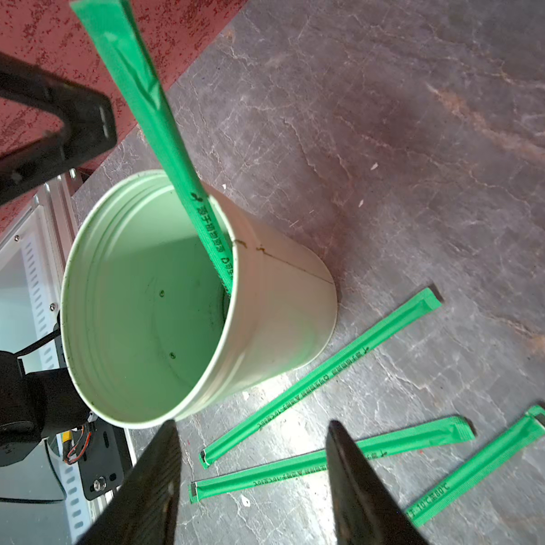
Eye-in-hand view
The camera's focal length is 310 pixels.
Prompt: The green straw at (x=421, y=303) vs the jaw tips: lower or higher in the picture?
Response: The green straw at (x=421, y=303) is higher in the picture.

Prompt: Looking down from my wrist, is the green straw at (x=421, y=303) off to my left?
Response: No.

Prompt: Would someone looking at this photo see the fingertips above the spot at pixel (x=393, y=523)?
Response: Yes.

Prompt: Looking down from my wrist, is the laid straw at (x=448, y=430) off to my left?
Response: No.

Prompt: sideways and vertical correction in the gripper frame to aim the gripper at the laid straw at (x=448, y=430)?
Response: Go 12.5 cm right and 8.9 cm down.

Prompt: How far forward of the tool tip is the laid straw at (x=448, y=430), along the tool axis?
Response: I'd say 7.1 cm.

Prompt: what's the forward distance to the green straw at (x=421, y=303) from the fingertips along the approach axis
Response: 11.9 cm or so.

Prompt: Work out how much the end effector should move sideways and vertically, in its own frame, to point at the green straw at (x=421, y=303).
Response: Move 11.6 cm right and 2.9 cm down.

